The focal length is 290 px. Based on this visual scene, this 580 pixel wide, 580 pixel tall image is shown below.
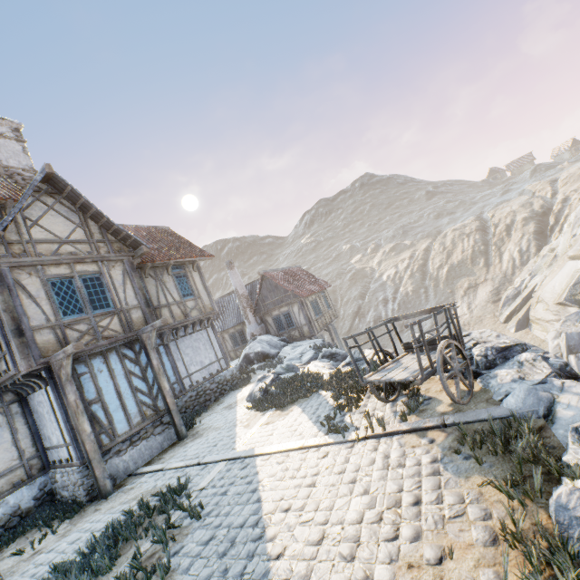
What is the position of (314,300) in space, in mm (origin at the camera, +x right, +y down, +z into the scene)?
(2056, 860, 23922)

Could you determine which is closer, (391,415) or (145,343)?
(391,415)

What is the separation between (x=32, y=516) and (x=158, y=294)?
789 centimetres

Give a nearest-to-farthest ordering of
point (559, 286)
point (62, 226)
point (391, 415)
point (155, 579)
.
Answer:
1. point (155, 579)
2. point (391, 415)
3. point (62, 226)
4. point (559, 286)

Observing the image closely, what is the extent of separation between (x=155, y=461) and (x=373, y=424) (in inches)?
281

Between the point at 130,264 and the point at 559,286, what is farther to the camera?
the point at 559,286

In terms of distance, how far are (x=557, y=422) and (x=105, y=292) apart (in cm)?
1186

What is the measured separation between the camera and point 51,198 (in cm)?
969

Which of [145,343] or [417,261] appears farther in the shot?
[417,261]

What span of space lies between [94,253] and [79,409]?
17.0 ft

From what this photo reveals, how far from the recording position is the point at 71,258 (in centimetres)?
947

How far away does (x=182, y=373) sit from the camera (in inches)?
521

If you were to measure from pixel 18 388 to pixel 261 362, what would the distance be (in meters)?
11.5

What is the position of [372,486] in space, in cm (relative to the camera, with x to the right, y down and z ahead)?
(122, 292, 431)

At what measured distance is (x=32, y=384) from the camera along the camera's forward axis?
8.43 metres

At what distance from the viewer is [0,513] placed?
7.76 meters

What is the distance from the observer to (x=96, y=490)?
804cm

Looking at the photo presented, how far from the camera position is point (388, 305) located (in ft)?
153

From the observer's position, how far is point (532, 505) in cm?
310

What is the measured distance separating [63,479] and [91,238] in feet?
24.8

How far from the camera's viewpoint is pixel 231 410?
37.0ft

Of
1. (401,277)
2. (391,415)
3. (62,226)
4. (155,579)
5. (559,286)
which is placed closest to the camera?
(155,579)

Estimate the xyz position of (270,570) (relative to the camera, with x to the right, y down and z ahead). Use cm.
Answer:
(-24, 348, 360)
